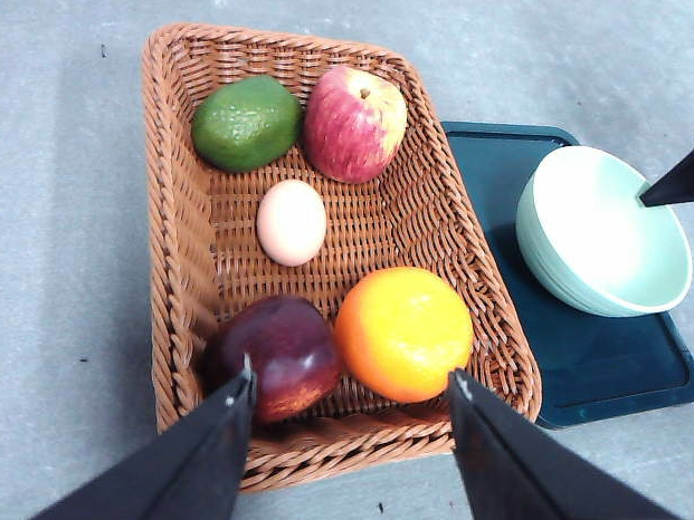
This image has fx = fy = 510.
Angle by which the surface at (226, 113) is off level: 27°
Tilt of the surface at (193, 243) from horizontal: 66°
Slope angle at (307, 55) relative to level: 66°
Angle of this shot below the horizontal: 55°
